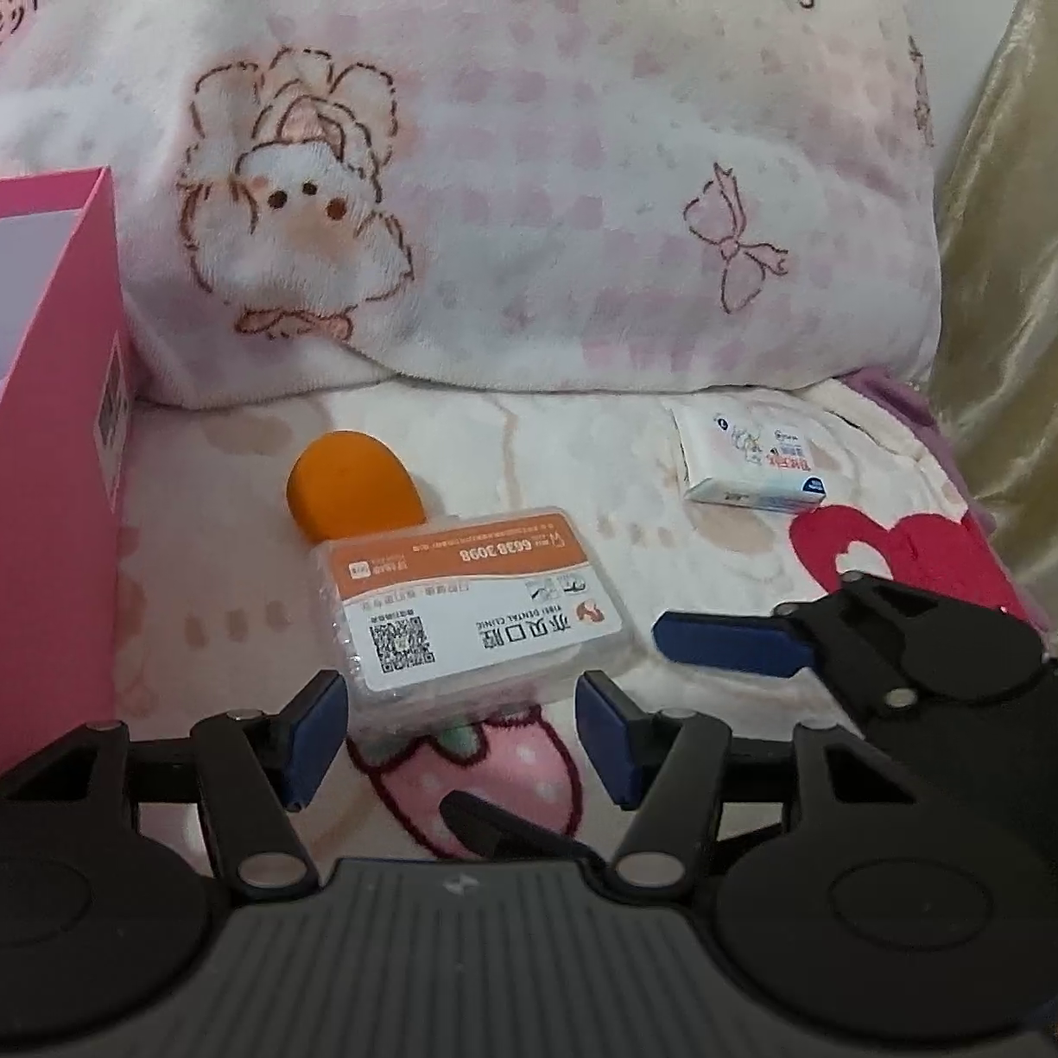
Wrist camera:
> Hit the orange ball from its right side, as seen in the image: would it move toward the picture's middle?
no
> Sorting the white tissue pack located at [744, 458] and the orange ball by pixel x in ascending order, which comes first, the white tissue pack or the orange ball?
the orange ball
